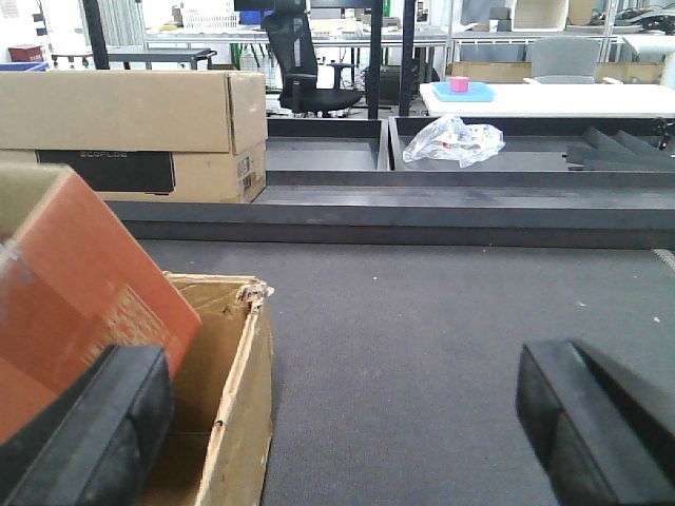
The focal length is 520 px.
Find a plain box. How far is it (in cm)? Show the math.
Pixel: (195, 111)
Endpoints: (133, 71), (133, 150)
Size in pixels = 150 - 71 = 79 px
Actual size: about 12.4 cm
Depth = focal length * actual size / size in pixels = 520 * 12.4 / 79 = 81.6 cm
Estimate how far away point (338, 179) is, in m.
1.11
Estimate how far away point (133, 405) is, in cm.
8.5
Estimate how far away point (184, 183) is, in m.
0.89
